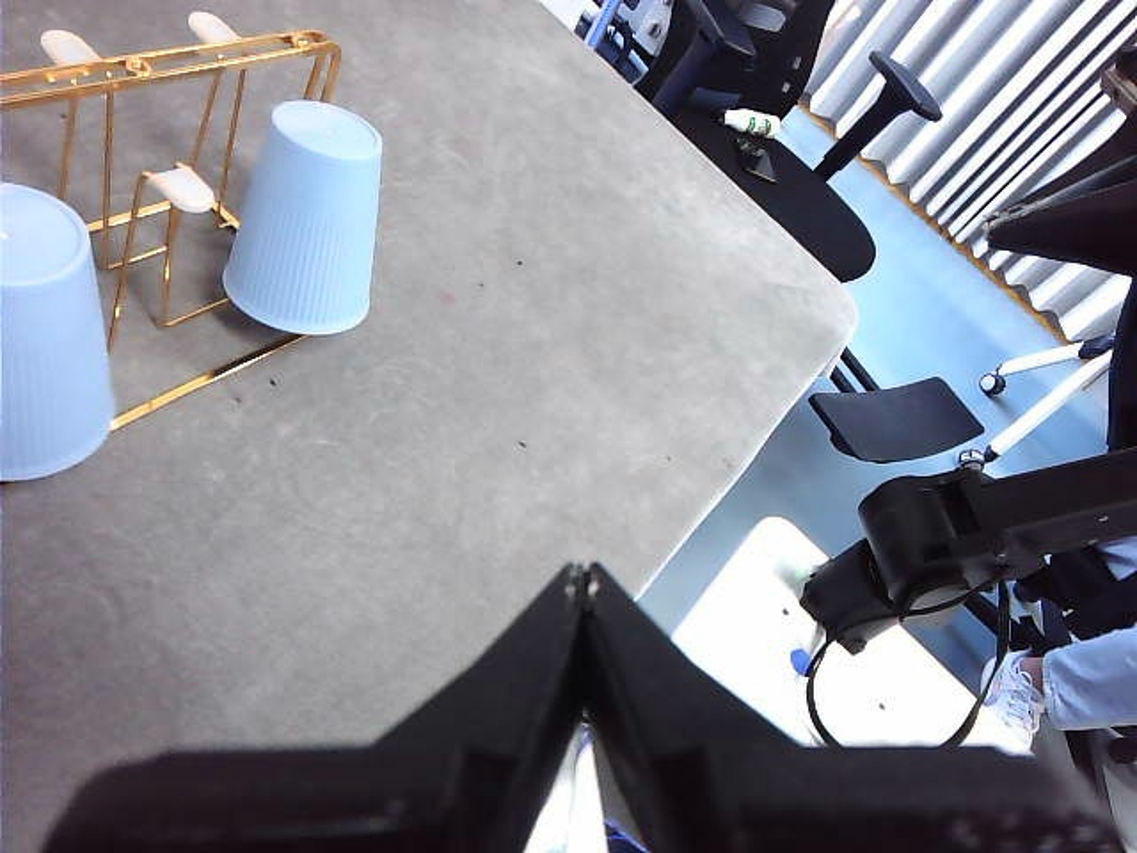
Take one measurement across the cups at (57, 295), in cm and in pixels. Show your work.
Physical span ≈ 12.3 cm
Opposite edges: (57, 199), (57, 471)
Span in the image = 471 − 199 = 272 px
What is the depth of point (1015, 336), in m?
2.94
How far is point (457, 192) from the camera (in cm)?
68.9
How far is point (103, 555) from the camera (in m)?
0.40
